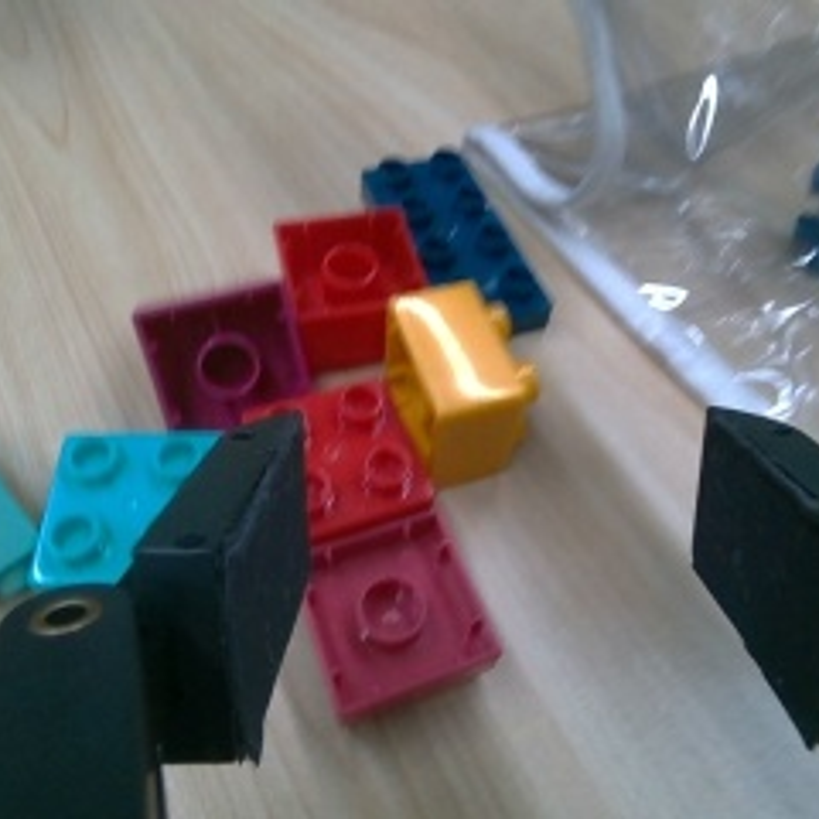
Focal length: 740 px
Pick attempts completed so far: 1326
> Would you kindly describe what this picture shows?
Several colourful toy bricks lie on a light wood-grain surface beside a clear plastic bag, with dark gripper fingers in the foreground.
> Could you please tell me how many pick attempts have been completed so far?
So far, 1326 pick attempts have been completed.
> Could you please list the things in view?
Toy bricks, clear plastic bag, gripper fingers
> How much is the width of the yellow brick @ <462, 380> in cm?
About 2.8 cm.
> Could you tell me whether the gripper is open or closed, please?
It is open
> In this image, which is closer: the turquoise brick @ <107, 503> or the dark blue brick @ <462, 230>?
The turquoise brick.
